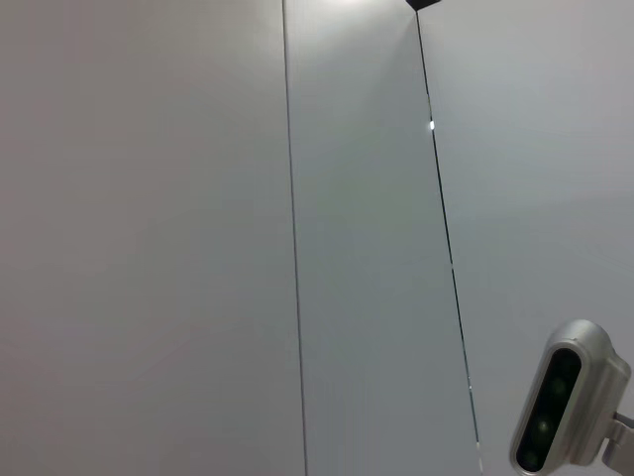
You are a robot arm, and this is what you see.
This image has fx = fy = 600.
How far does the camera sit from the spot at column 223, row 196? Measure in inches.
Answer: about 22.7 inches
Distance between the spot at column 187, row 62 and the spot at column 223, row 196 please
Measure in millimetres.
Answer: about 137 millimetres
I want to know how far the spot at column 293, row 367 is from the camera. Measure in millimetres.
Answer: about 580 millimetres
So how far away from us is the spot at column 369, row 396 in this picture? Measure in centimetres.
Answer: about 64.2 centimetres
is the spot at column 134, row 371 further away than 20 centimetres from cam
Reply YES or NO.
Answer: YES
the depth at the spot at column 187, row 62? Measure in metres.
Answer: about 0.591 metres
